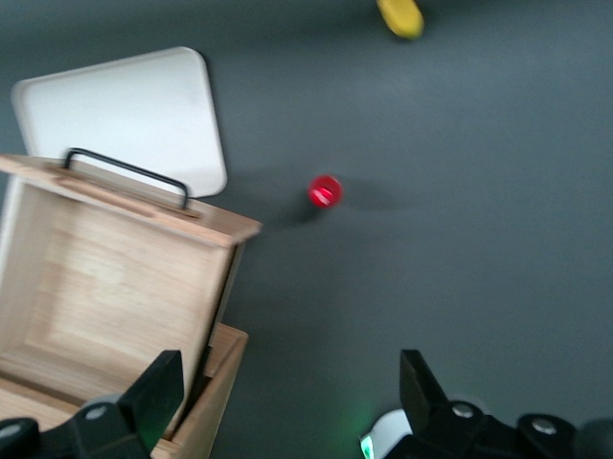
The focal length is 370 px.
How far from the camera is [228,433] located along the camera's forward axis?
806 mm

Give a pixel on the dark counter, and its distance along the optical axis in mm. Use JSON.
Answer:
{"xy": [460, 115], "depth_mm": 649}

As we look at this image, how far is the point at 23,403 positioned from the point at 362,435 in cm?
61.6

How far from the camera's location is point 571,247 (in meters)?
0.67

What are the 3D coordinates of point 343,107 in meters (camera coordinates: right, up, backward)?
(0.059, 0.221, -0.664)

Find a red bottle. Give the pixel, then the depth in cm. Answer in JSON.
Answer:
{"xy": [325, 191], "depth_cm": 58.7}

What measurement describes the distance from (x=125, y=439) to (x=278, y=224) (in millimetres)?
626

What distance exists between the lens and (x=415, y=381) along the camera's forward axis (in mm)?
113

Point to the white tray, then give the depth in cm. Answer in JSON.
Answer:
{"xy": [125, 111], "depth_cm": 69.6}

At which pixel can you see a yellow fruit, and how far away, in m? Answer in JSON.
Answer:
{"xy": [400, 17], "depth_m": 0.597}

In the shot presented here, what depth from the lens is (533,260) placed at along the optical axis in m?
0.68

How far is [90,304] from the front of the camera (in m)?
0.48

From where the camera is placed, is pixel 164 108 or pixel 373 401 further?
pixel 373 401

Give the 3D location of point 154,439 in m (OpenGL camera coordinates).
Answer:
(-0.050, -0.067, -0.117)

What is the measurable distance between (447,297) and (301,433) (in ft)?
1.40

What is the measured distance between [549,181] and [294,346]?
57.4 cm

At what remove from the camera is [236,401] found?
79.0cm

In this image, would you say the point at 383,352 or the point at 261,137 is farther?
the point at 383,352

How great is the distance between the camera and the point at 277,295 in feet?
2.42

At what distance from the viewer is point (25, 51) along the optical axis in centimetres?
69.3
